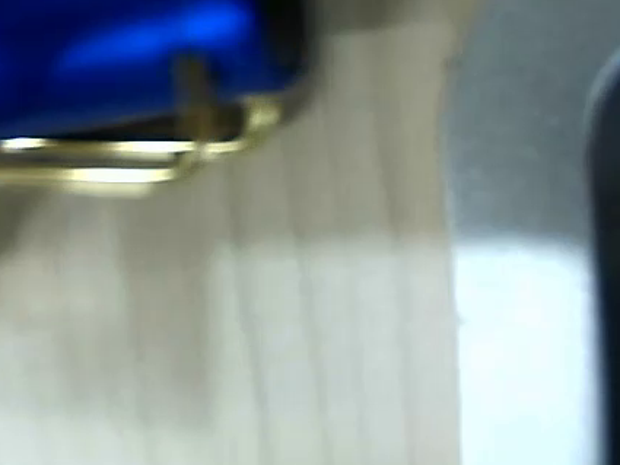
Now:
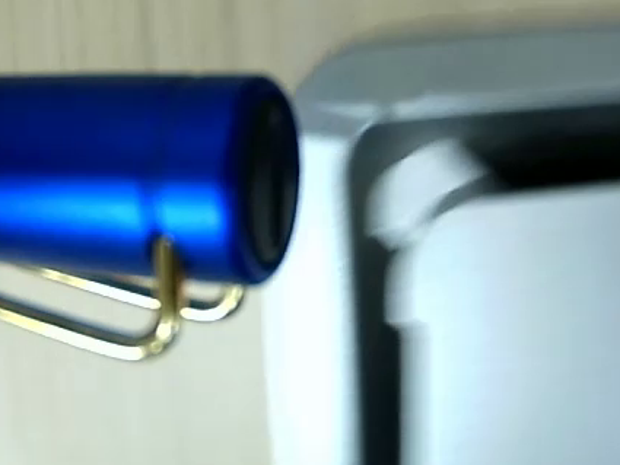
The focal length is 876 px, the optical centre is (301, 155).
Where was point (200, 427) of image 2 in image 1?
out of view
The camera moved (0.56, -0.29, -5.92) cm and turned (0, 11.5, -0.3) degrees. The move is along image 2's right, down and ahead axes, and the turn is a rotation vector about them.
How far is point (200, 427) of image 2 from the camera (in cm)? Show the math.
Same point in image 1: out of view, so can't triangulate
Depth ≈ 11.1 cm
